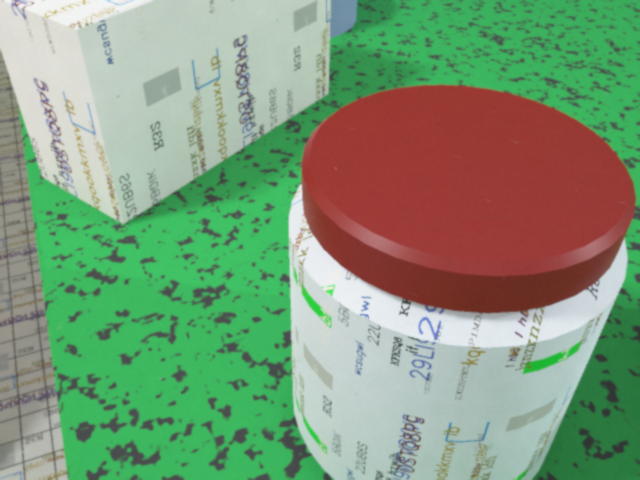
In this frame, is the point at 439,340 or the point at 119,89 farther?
the point at 119,89

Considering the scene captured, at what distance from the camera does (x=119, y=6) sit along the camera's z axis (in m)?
0.26

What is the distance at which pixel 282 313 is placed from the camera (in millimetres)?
260

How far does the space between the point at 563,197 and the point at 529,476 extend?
93 mm

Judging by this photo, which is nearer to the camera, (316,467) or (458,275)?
(458,275)

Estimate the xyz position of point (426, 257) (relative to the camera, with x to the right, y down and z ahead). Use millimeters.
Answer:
(22, 4, 133)

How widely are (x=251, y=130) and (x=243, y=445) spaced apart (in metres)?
0.19

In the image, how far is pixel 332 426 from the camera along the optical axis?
0.600ft

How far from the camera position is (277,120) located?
0.37 metres

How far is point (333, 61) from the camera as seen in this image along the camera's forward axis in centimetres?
43.7

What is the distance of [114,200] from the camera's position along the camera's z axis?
11.57 inches

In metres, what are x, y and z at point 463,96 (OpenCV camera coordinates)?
(0.041, -0.041, 0.184)

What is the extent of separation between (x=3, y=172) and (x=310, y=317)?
72.95 inches

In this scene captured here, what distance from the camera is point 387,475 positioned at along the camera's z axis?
18.0 cm

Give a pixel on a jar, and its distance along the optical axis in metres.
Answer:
[449, 281], 0.133 metres

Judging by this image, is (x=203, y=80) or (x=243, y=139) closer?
(x=203, y=80)

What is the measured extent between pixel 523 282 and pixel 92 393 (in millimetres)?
163

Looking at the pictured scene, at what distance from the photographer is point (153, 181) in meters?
0.31
